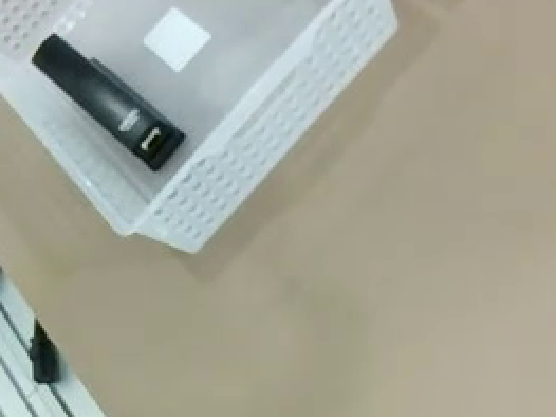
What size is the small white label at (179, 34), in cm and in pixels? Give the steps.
Physical span ~ 3.9 cm
Edge pixels: (158, 58), (193, 19)
Span in the image = sqrt((193 - 158)**2 + (58 - 19)**2) = 52 px
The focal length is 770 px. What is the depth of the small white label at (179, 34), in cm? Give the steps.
Distance = focal length * physical span / span in the image = 770 * 3.9 / 52 = 57.8 cm
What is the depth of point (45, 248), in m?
0.548
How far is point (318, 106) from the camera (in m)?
0.452
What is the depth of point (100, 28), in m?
0.588
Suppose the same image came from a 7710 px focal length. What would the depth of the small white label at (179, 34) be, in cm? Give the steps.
Distance = focal length * physical span / span in the image = 7710 * 3.9 / 52 = 578.2 cm
